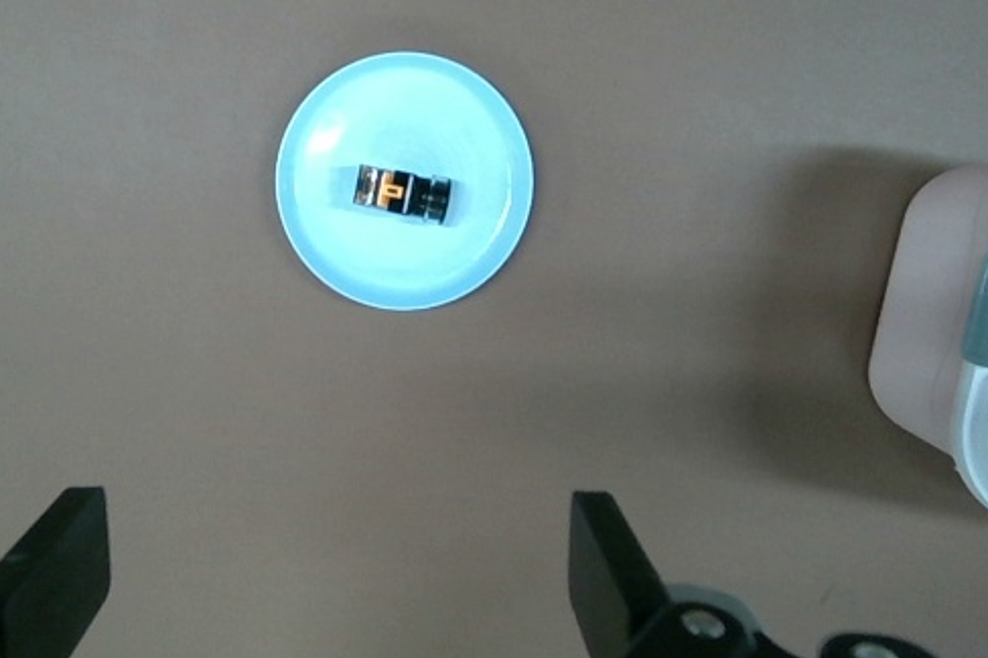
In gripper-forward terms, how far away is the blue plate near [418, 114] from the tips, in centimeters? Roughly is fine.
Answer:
43 centimeters.
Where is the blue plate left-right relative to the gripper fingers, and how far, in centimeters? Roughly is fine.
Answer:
About 3 centimeters to the right, I think.
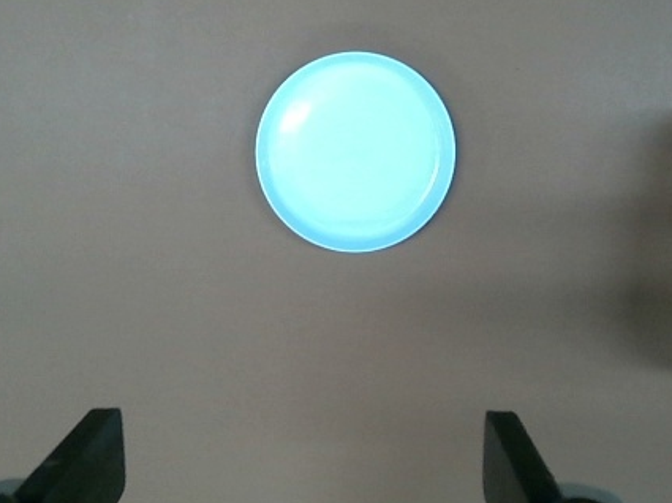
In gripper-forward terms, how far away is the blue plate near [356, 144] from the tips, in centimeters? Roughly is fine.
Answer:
43 centimeters.
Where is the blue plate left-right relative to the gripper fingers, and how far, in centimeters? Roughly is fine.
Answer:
About 2 centimeters to the right, I think.
